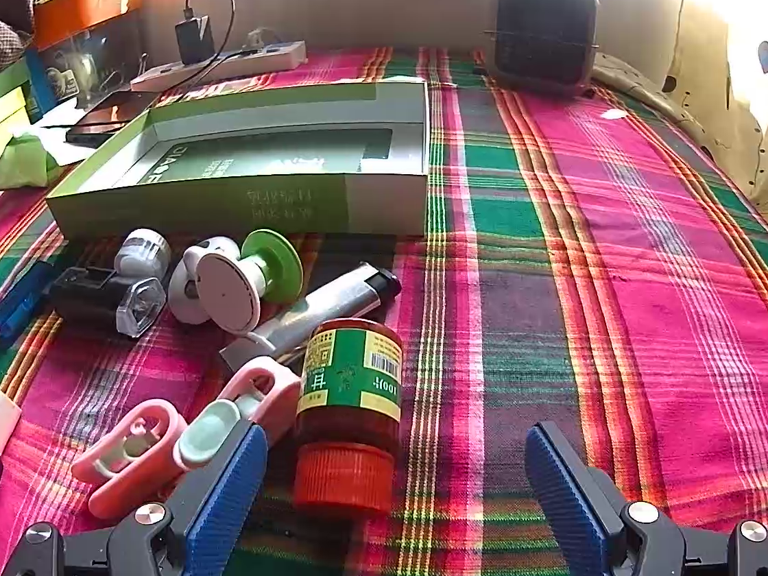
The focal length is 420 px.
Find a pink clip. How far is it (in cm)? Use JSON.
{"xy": [129, 463], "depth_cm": 11.5}
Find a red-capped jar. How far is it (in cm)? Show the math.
Position in the image: (350, 398)
Opposite edges: (297, 416), (400, 419)
Size in the image = √((400 − 297)² + (419 − 416)²) = 103 px
Actual size ≈ 2.9 cm
Distance = focal length × actual size ÷ size in the image = 420 × 2.9 ÷ 103 = 11.8 cm
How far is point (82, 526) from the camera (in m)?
0.11
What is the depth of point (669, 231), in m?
0.22
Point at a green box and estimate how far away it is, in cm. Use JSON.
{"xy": [312, 156], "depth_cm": 26.7}
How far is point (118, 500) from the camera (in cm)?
10.6
